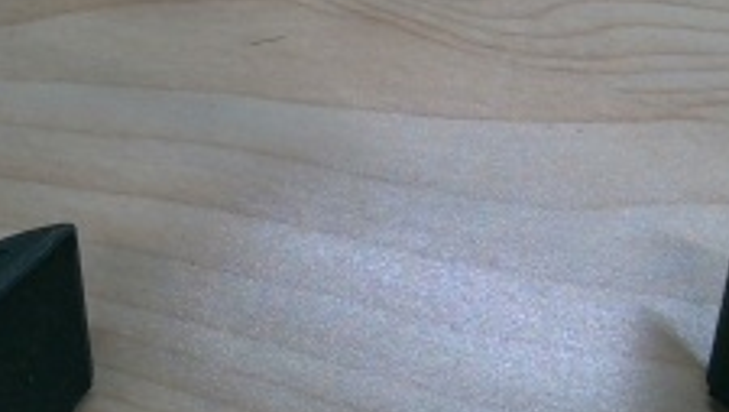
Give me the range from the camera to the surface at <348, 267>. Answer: 0.074 m
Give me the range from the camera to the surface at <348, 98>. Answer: 0.083 m
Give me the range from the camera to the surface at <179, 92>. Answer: 0.082 m
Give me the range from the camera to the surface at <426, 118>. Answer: 0.082 m
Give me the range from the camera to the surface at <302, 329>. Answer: 0.071 m
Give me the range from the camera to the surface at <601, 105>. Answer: 0.084 m
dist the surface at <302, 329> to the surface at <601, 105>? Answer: 0.044 m
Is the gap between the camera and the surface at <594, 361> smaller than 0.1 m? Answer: yes
